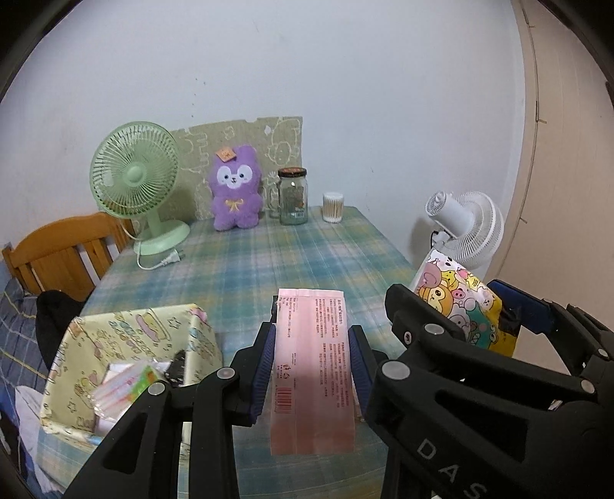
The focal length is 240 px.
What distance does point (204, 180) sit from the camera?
59.6 cm

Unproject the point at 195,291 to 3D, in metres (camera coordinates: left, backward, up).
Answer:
(0.205, -0.390, -0.041)

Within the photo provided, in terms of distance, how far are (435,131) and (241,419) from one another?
90.3cm

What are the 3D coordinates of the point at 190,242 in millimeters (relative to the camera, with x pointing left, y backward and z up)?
(301, -540, 65)

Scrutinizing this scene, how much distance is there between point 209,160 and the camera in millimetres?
567

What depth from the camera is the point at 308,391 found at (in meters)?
0.10

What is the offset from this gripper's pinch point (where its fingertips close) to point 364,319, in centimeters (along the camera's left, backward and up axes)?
(-8.2, -21.0, -4.1)

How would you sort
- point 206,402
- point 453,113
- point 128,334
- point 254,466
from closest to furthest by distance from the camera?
1. point 206,402
2. point 254,466
3. point 128,334
4. point 453,113

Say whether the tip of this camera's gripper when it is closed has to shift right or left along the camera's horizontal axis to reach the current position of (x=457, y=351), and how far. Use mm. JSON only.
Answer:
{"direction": "right", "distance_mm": 47}

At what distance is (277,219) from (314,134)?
0.882 feet

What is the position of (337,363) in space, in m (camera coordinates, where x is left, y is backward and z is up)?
(-0.014, -0.110, -0.047)

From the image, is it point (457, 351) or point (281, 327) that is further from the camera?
point (281, 327)

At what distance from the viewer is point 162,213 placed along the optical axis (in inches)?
23.99

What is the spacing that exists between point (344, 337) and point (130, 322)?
0.784 feet

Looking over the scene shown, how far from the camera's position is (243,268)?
44.7cm

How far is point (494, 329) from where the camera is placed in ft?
0.30

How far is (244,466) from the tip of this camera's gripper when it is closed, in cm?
17.9

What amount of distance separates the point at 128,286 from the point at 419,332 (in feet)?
1.73

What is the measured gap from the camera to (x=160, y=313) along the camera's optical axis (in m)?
0.21

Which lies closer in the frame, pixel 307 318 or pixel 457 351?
pixel 457 351

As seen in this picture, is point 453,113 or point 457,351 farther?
point 453,113

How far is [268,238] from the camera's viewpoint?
0.55 meters

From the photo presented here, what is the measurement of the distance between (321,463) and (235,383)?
0.19m

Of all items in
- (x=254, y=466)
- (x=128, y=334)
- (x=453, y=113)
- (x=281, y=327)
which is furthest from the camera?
(x=453, y=113)

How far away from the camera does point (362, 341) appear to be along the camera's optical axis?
99 mm

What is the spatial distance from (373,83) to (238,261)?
24.89 inches

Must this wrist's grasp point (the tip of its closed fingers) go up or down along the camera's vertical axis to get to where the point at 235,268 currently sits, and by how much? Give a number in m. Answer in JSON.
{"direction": "up", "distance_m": 0.034}
